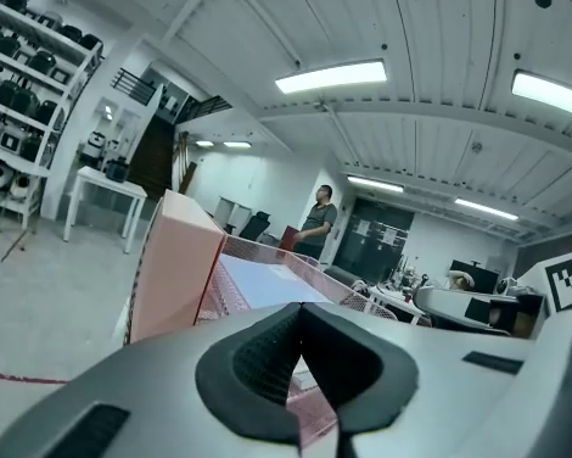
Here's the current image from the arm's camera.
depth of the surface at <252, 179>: 4.51 m.
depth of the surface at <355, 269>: 4.93 m.
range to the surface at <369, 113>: 1.85 m.
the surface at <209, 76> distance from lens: 2.20 m.
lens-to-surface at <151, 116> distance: 3.21 m.
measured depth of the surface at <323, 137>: 3.24 m.
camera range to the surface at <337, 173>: 4.12 m.
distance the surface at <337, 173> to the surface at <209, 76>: 3.28 m.
